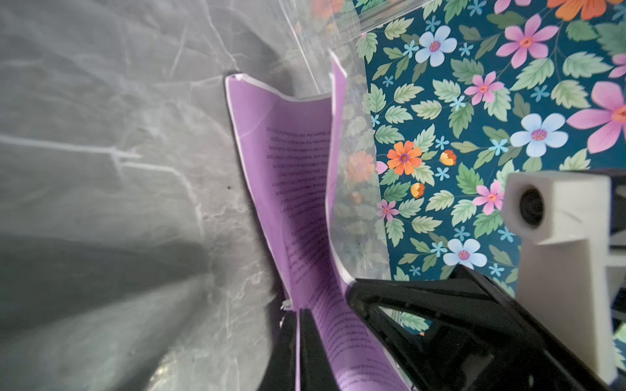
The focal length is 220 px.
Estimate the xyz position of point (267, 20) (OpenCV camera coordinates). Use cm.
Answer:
(-2.8, -13.4, 17.7)

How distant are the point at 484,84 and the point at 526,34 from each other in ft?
0.346

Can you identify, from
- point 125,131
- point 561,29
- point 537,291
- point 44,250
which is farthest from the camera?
point 561,29

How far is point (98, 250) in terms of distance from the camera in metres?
0.071

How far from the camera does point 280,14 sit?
0.650 feet

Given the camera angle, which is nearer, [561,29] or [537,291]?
[537,291]

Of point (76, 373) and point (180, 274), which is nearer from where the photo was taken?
point (76, 373)

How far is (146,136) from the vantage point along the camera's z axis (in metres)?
0.088

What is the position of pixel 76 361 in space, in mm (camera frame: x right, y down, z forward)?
(-67, 46, 64)

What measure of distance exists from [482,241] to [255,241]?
24.68 inches

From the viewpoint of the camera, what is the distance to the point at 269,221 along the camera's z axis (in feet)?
0.479

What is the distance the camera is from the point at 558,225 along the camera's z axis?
9.7 centimetres

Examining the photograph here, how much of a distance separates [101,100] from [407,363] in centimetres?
18.3

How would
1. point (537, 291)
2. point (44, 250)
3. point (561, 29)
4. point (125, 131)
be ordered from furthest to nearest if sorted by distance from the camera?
point (561, 29) → point (537, 291) → point (125, 131) → point (44, 250)

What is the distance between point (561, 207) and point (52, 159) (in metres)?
0.192

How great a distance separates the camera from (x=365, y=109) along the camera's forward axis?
0.512 m

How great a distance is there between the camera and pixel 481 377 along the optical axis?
10.6 centimetres

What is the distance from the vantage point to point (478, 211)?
53.6cm

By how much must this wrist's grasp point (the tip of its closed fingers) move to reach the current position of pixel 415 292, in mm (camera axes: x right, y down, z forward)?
(63, 0, 27)

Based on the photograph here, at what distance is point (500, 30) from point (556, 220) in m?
0.622

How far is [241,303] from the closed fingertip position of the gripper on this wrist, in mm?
44

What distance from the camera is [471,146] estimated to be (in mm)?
531

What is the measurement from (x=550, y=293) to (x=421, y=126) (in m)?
0.552

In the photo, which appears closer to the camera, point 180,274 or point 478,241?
point 180,274

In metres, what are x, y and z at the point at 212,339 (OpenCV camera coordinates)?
(-0.043, 0.064, 0.104)

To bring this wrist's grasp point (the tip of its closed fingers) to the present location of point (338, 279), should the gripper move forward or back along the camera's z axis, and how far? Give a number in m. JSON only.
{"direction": "forward", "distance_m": 0.045}

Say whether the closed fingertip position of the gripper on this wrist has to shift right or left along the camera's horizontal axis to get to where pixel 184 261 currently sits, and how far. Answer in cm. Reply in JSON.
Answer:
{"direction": "left", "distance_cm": 5.2}
